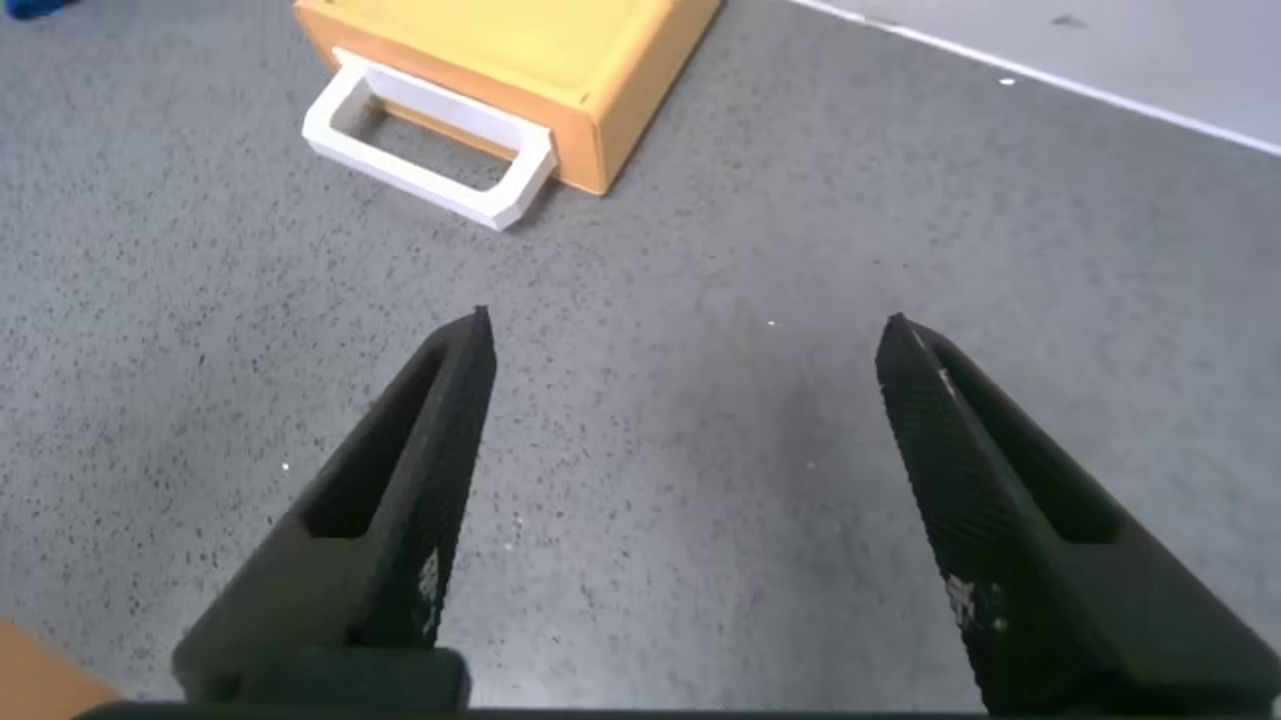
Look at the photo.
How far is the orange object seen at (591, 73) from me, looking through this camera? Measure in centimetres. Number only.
34.5
